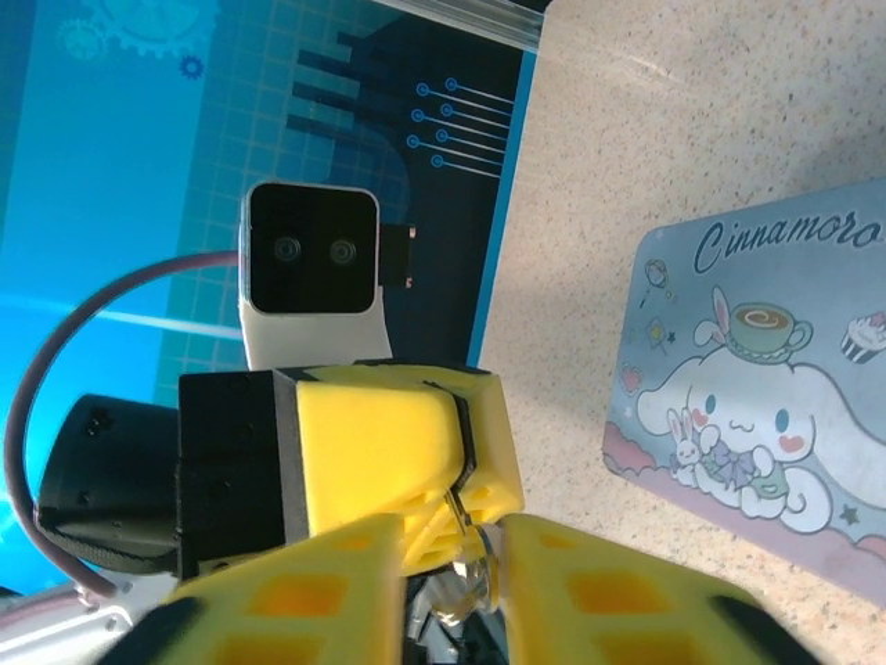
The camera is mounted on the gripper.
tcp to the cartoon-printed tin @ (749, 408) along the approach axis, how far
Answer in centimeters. 10.4 cm
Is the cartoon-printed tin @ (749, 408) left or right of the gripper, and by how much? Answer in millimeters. right by 114 mm
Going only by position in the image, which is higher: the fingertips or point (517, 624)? the fingertips
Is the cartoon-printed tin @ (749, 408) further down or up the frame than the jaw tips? up
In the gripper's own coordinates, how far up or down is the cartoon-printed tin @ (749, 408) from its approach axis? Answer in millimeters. down by 42 mm
